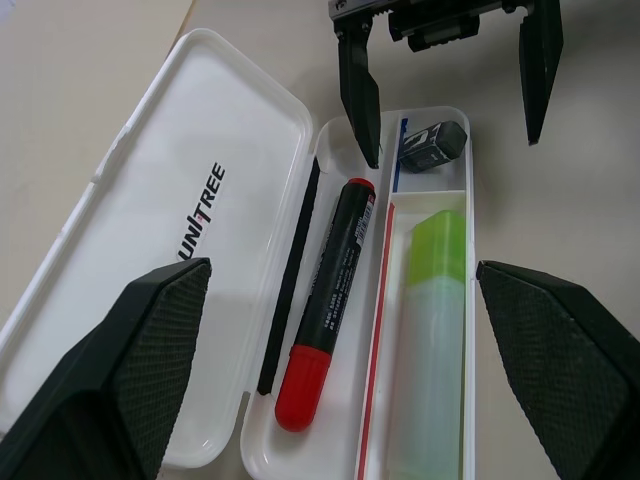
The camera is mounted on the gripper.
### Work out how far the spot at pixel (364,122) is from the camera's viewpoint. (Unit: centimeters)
approx. 18 cm

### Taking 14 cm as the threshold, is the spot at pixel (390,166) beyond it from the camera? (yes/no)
yes

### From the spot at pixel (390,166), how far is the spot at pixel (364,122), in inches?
approx. 1 in

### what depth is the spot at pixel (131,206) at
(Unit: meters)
approx. 0.14 m

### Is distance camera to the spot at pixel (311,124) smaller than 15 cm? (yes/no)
no

